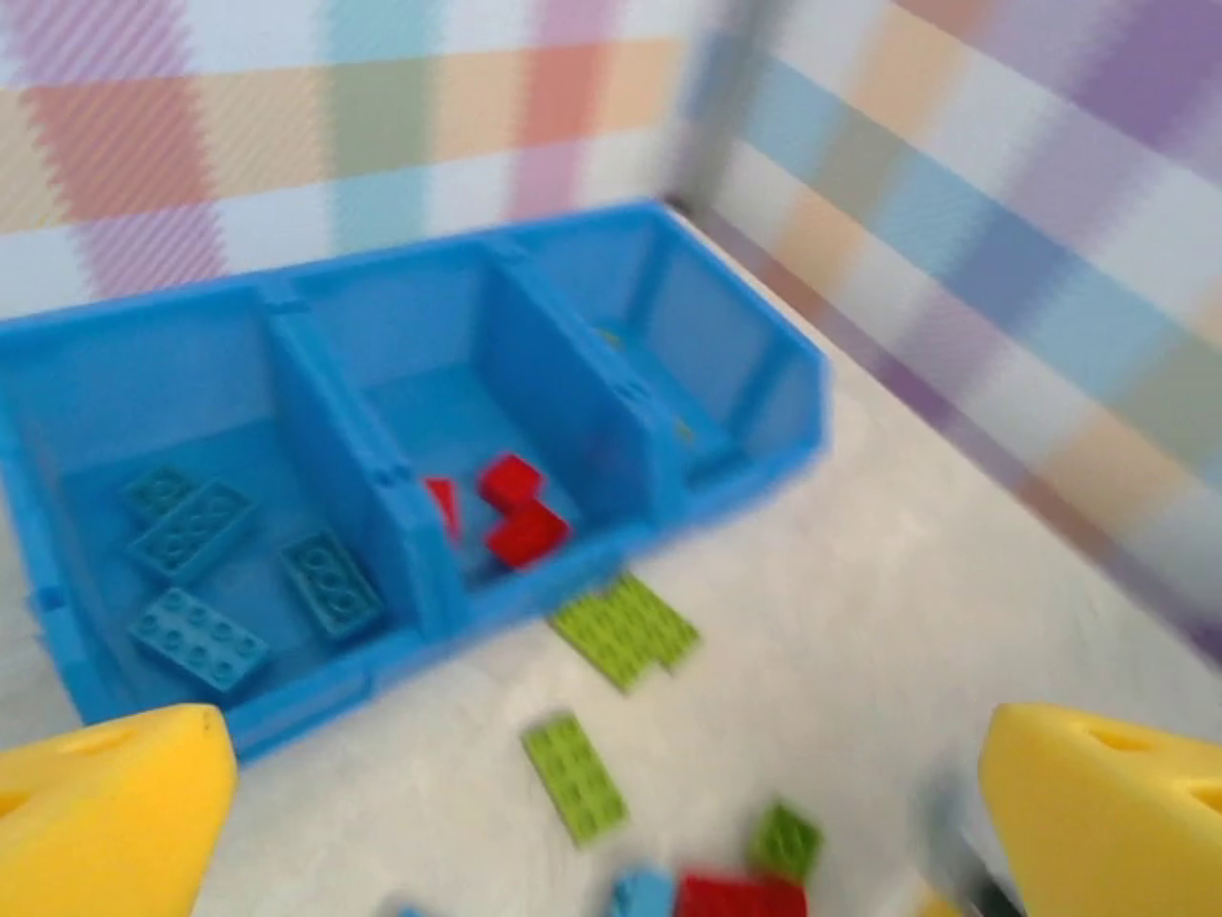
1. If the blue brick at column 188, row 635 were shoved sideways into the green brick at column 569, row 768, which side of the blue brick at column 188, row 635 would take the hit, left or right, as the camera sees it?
right
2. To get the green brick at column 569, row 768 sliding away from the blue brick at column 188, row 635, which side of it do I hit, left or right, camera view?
left
